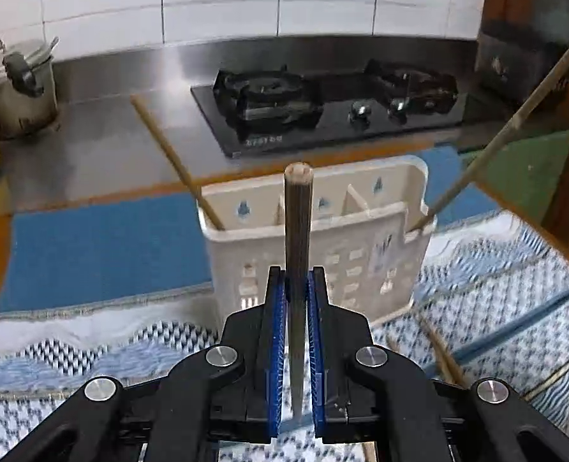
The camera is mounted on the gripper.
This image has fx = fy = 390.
(1) Is the spot at column 166, row 325 nearer the camera than the spot at column 428, row 86, or is it the reverse?
Solution: spot at column 166, row 325
(2) Is the spot at column 525, row 447 nearer the camera than the spot at column 415, row 270, or is it the reverse?
Solution: spot at column 525, row 447
(3) Is the spot at column 276, row 87 nearer the camera than the spot at column 86, row 306, or is it the reverse?
Solution: spot at column 86, row 306
(4) Check whether the distance from the camera to the spot at column 409, row 166 is below 20 cm.
Solution: No
(5) how far the spot at column 166, row 325 from the spot at column 415, row 270
(Unit: centimetres) Digits only.
Solution: 24.1
